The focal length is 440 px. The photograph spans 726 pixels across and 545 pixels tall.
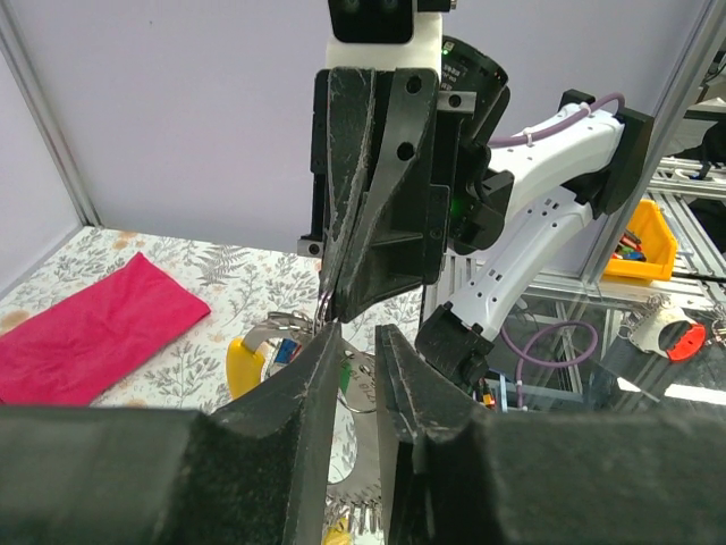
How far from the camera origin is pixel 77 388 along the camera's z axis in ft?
1.946

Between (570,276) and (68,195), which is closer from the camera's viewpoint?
(570,276)

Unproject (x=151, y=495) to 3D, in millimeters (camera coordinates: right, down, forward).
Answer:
(-15, 15, 30)

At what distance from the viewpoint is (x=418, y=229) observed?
213mm

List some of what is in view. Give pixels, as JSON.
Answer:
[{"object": "ring", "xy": [364, 392]}, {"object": "yellow tag", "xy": [243, 365]}]

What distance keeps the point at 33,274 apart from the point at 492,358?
2.695 feet

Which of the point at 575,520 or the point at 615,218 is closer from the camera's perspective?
the point at 575,520

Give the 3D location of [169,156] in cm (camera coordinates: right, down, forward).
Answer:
(-36.9, -23.0, 82.5)

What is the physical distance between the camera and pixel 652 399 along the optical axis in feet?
2.090

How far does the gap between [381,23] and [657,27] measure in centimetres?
57.2

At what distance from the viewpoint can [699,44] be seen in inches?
21.87

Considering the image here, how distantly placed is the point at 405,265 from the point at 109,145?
32.98 inches

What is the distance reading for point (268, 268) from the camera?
0.823 m

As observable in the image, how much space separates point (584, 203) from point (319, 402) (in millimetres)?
491

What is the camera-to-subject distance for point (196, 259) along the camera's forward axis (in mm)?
837

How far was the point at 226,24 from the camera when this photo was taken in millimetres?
660

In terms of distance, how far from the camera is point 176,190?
34.32 inches

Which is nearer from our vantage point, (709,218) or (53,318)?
(53,318)
